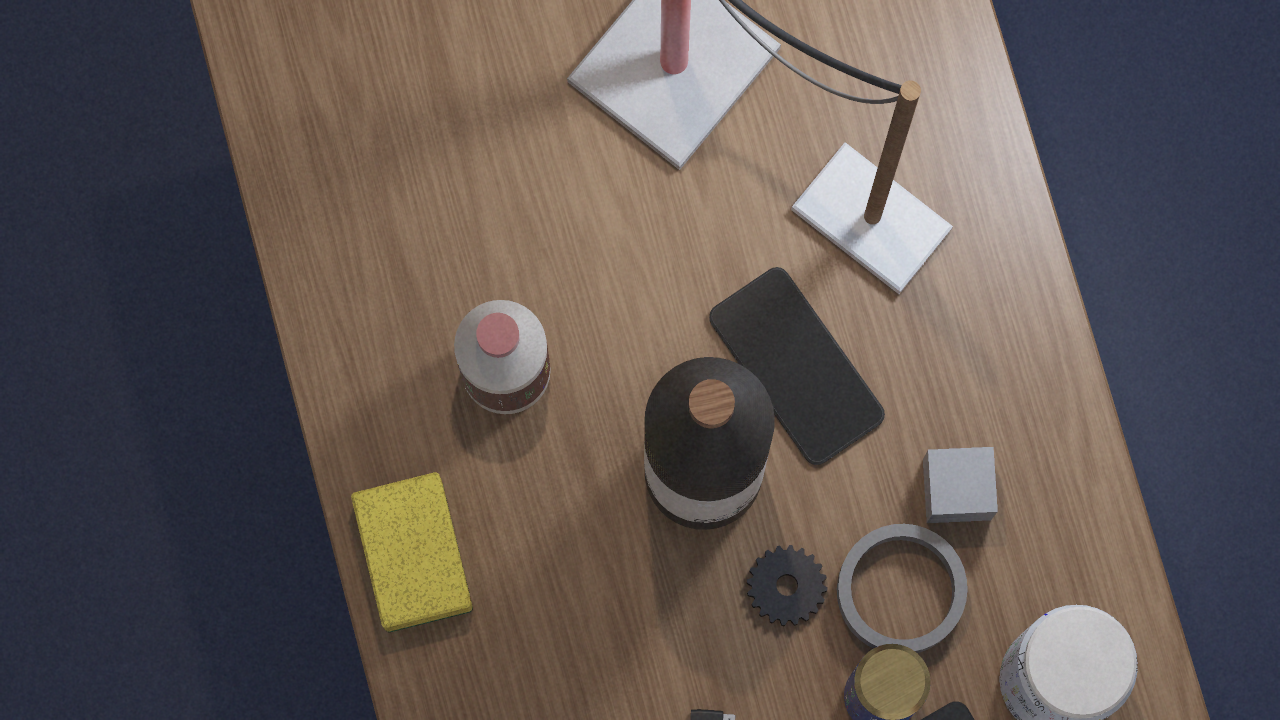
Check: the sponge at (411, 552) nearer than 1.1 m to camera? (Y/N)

N.

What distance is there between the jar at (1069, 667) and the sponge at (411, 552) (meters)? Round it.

0.5 m

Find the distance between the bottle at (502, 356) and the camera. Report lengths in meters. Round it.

Roughly 2.4 m from the viewpoint.

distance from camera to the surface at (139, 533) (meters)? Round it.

Estimated at 3.4 m.

